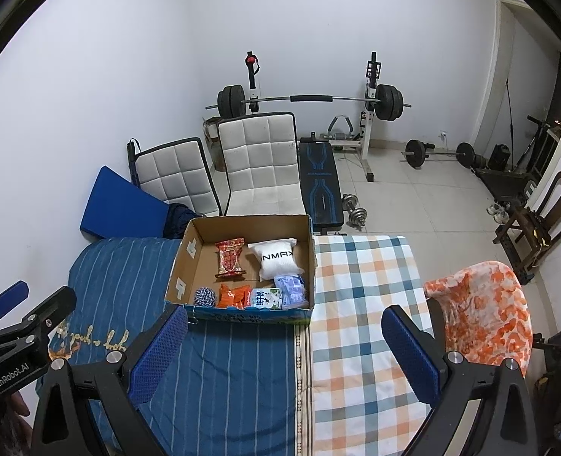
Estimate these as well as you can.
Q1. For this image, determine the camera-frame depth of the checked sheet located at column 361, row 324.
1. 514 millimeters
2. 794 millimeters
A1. 1.

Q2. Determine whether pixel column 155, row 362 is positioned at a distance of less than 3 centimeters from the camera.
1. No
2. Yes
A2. 1.

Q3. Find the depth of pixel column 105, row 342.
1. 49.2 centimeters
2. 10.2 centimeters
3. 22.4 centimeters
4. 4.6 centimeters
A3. 1.

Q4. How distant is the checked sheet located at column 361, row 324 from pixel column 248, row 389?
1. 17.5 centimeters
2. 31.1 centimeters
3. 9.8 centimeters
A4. 2.

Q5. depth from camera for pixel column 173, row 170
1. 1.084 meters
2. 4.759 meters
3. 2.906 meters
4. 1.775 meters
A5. 1.

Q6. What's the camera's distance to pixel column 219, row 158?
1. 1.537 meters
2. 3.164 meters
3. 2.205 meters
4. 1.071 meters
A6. 3.

